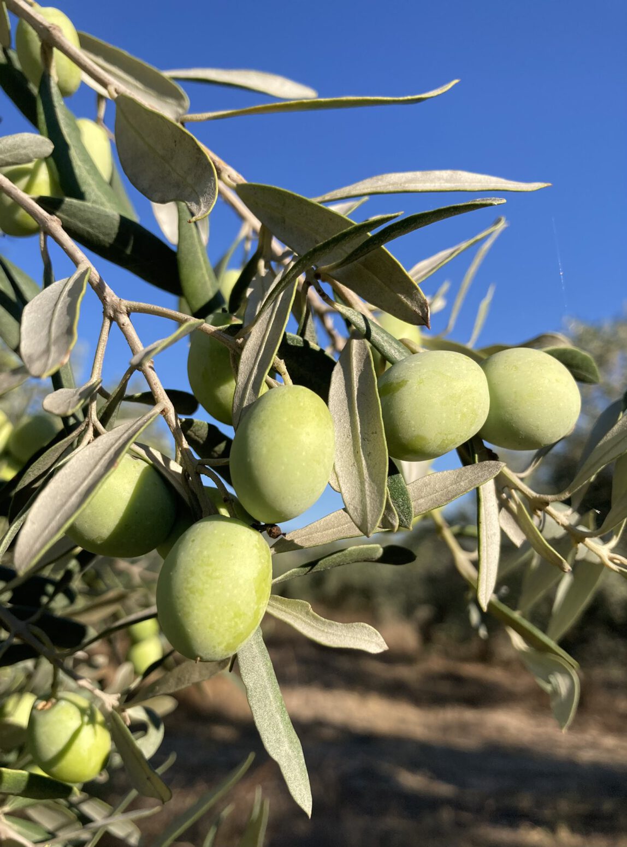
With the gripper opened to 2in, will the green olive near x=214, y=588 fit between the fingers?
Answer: yes
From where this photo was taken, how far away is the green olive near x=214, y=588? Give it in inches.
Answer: 6.1in
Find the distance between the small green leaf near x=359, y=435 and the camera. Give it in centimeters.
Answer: 16.7cm
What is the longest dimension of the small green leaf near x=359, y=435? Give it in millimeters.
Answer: 33mm
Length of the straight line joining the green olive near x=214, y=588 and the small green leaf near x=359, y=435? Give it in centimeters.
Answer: 3.6cm
